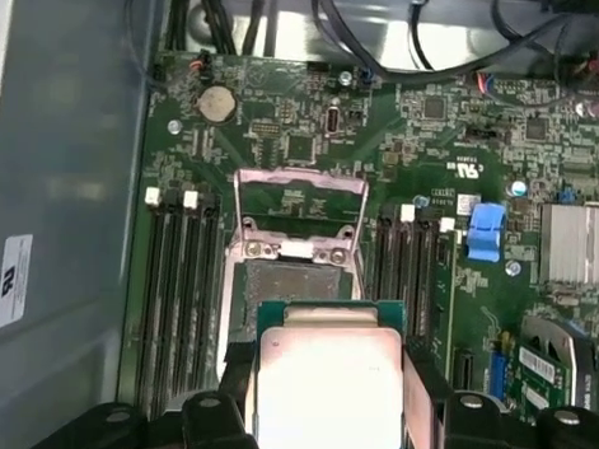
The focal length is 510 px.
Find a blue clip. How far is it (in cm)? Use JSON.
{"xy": [487, 215], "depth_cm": 27.5}
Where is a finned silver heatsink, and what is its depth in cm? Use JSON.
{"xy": [586, 247], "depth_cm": 26.7}
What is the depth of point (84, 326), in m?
0.232
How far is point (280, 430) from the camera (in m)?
0.145
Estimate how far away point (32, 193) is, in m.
0.178
